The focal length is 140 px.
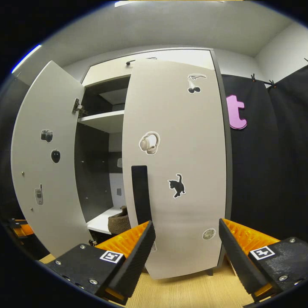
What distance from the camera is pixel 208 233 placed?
299 mm

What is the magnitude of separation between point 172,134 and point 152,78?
0.675ft

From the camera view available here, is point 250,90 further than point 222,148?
Yes

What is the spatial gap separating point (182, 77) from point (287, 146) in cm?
92.2

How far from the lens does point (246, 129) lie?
2.406 ft

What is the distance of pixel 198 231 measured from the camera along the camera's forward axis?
0.302 meters

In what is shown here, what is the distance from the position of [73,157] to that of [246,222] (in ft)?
3.468

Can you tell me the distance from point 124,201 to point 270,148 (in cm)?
100.8

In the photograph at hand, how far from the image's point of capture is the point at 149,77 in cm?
35.2

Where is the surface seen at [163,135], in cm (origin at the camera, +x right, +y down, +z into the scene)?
(2.2, -5.0, 32.9)

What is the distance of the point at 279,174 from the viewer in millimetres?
637

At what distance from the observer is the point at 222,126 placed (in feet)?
1.035

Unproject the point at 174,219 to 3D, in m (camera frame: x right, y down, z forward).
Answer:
(0.045, 0.191, 0.311)

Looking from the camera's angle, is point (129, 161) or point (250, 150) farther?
point (250, 150)

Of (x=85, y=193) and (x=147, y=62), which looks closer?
(x=147, y=62)

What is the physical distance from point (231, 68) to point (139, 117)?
3.784 ft

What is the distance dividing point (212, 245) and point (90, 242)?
1.482ft

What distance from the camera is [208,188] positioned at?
0.308 meters

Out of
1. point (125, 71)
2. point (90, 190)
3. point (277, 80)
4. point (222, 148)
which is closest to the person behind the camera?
point (222, 148)

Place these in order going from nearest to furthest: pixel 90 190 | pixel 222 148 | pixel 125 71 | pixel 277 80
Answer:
1. pixel 222 148
2. pixel 125 71
3. pixel 90 190
4. pixel 277 80

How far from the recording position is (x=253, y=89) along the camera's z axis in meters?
0.745

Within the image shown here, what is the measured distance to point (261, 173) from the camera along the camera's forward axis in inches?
26.70

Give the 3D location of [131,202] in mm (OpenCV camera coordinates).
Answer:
(-60, 135, 322)
